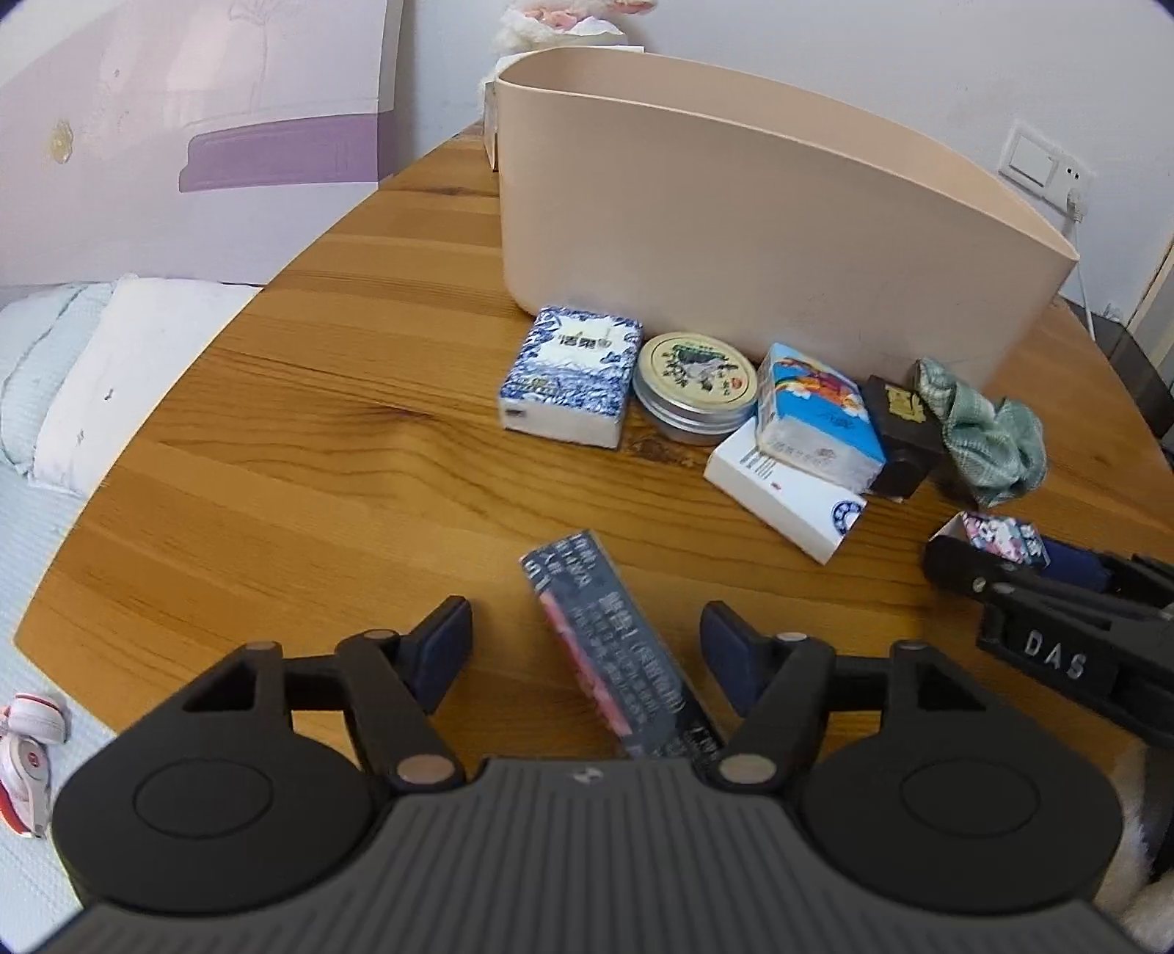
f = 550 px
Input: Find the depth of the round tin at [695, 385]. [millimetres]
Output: Around 214 millimetres.
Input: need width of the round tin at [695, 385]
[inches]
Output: Roughly 2.0 inches.
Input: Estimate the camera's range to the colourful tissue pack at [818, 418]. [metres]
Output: It's 0.187 metres away.
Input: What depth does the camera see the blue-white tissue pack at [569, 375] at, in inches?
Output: Maybe 8.2 inches.
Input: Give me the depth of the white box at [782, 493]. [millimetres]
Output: About 190 millimetres.
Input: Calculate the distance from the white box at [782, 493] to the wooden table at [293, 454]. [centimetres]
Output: Approximately 19.1 centimetres.
